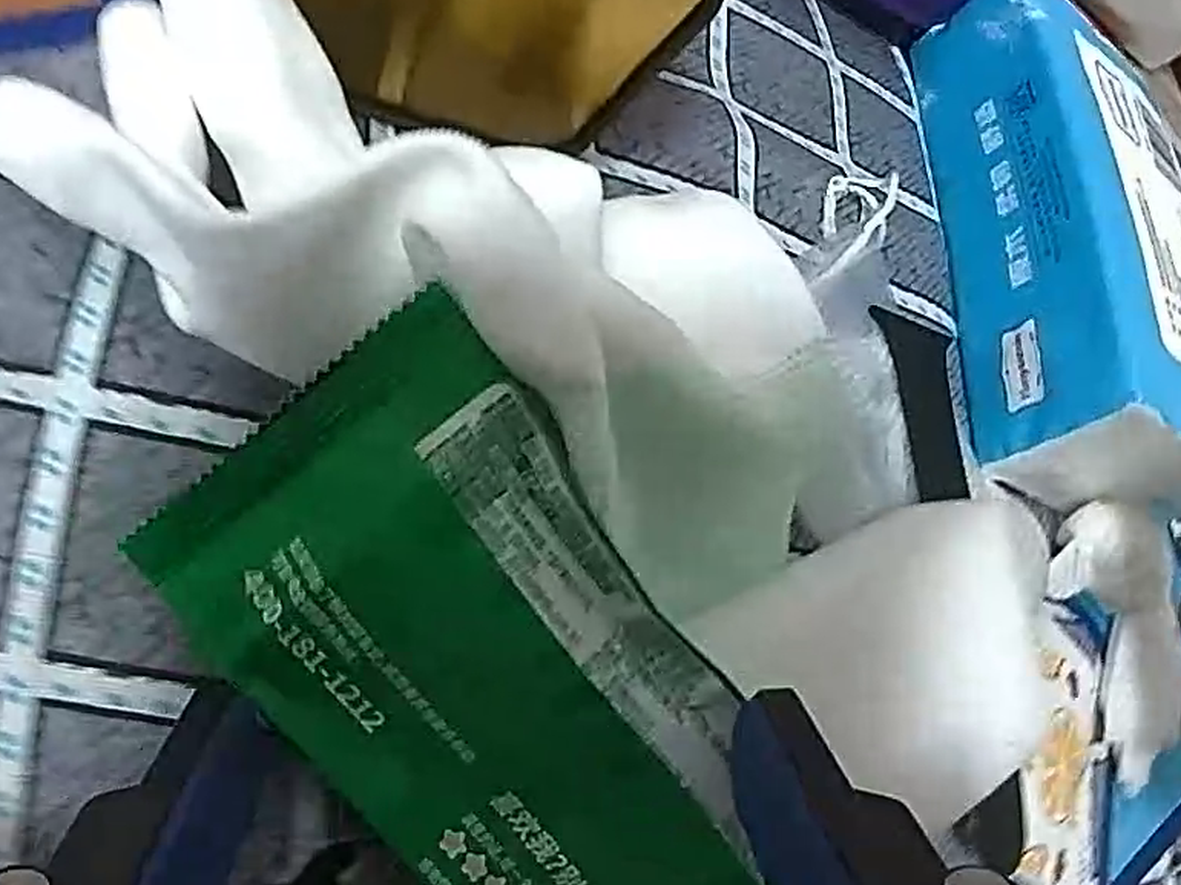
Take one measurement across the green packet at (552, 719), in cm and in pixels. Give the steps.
Physical span ≈ 4.5 cm
Edges: (397, 850), (667, 623)
Span in the image = sqrt((667 - 397)^2 + (850 - 623)^2) = 353 px
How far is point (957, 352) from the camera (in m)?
0.24
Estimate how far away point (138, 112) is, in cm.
12.6
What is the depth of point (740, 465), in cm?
13.8
